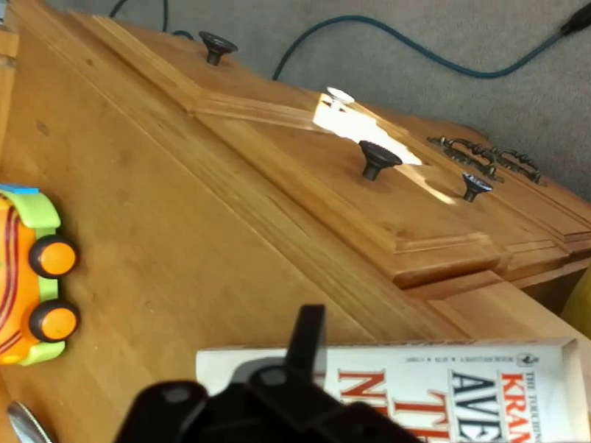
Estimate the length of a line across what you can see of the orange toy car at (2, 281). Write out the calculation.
True size ~ 11.9 cm
Edge pixels: (0, 184), (4, 364)
Size in the image = sqrt((4 - 0)**2 + (364 - 184)**2) = 180 px
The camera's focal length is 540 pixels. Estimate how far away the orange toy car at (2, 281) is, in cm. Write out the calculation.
Distance from the camera = focal length * true size / size in the image = 540 * 11.9 / 180 = 35.7 cm
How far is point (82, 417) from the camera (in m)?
0.382
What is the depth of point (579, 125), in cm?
88.4
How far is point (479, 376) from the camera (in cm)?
17.2
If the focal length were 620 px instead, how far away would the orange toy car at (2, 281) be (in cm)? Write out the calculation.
Distance from the camera = focal length * true size / size in the image = 620 * 11.9 / 180 = 41.0 cm
